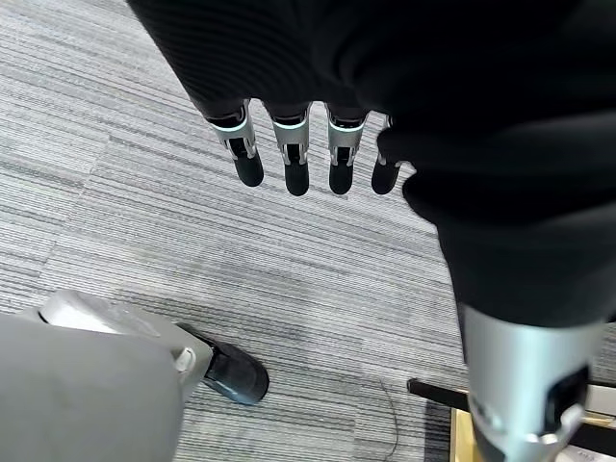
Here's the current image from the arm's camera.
Is it the case that the spot at pixel [144, 102] is closer to the camera than the spot at pixel [107, 268]?
a) No
b) Yes

a)

Which object lies further away from the lens, the spot at pixel [346, 227] or the spot at pixel [205, 288]?
a) the spot at pixel [205, 288]
b) the spot at pixel [346, 227]

b)

Say the depth of the spot at pixel [296, 412].
a) 93.8in
b) 204.8in
c) 43.0in
d) 19.7in

d)

Looking at this photo, what's the depth of the spot at pixel [231, 142]?
a) 2.7in
b) 11.9in
c) 5.7in

c)

From this vantage point, how far off is the spot at pixel [62, 48]?
a) 36.6in
b) 21.1in

b)

